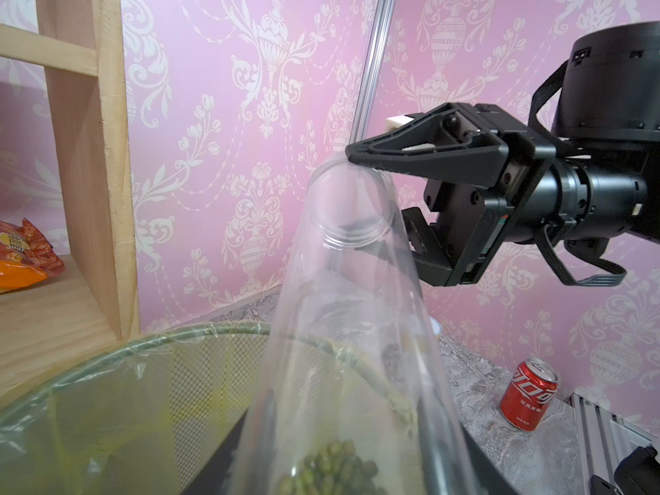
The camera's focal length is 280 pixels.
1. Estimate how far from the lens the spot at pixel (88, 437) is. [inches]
6.7 in
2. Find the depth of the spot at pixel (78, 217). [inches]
11.9 in
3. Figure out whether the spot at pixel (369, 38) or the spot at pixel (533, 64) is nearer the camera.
The spot at pixel (533, 64)
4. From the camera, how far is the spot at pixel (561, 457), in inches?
18.4 in
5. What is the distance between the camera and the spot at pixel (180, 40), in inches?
17.6 in
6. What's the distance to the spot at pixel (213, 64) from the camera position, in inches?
19.5 in
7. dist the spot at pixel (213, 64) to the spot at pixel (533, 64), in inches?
25.5 in
